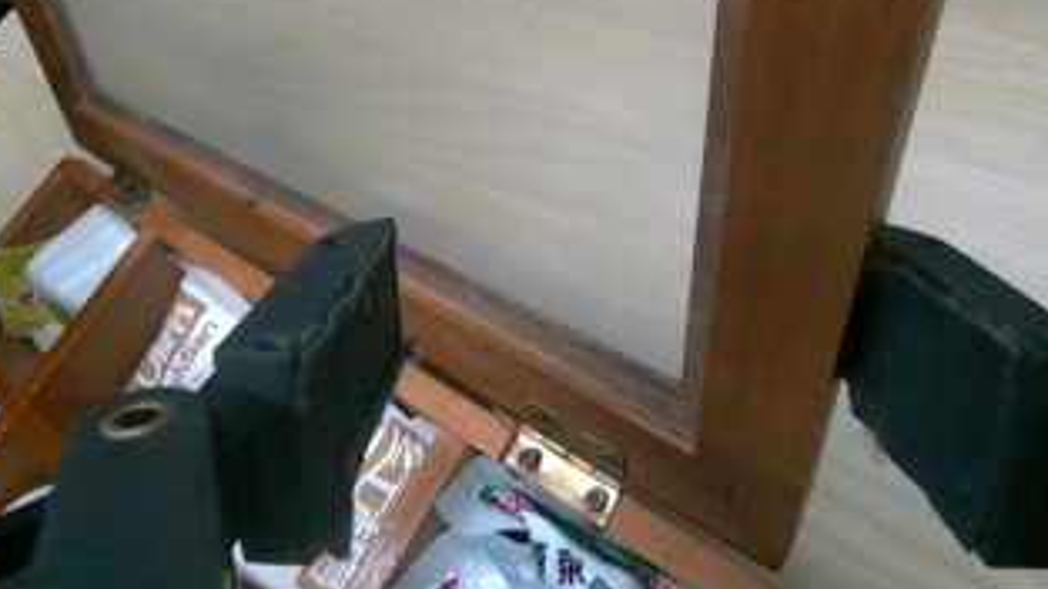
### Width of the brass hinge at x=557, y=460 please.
1.2cm

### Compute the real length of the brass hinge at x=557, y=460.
2.4cm

